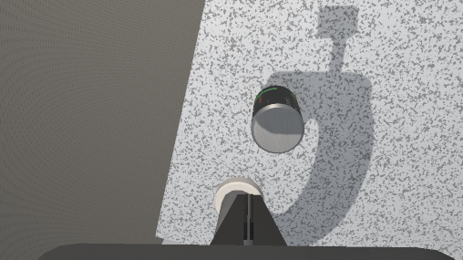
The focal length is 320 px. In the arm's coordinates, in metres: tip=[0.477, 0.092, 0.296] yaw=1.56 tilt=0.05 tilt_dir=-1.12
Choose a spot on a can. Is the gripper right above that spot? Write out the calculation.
Can: at (276, 120)
Going straight down, the gripper lands at: (261, 60)
Error right in the picture: about 0.023 m
Error up in the picture: about -0.063 m
Picture right, in the arm's axes = (cos(yaw), sin(yaw)) = (cos(1.56), sin(1.56)) = (0.011, 1.000)
Picture up, in the arm's axes = (-sin(yaw), cos(yaw)) = (-1.000, 0.011)
Move = error right * picture right + error up * picture up = 0.023 * (0.011, 1.000) + (-0.063) * (-1.000, 0.011) = (0.063, 0.022) m
New position = tip + move = (0.477, 0.092) + (0.063, 0.022) = (0.540, 0.114) m
Distance to move = sqrt(0.063^2 + 0.022^2) = 0.067 m
Lined up (within 0.02 m)? 0.067 >= 0.02, so no
